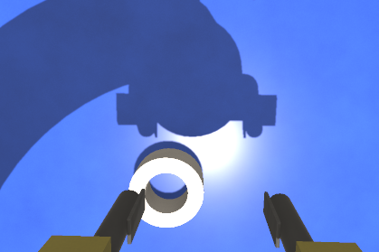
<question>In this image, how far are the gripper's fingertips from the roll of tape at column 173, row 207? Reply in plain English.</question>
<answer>From the fingertips, the distance to the roll of tape comes to 6.7 centimetres.</answer>
